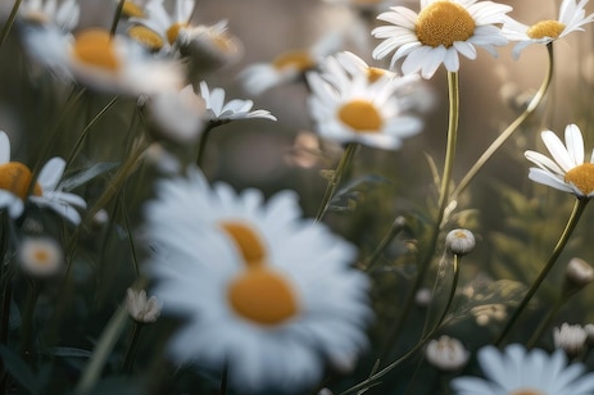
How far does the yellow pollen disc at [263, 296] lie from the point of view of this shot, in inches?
Approx. 11.9 inches
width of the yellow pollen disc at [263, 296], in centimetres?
Approx. 1.2 centimetres
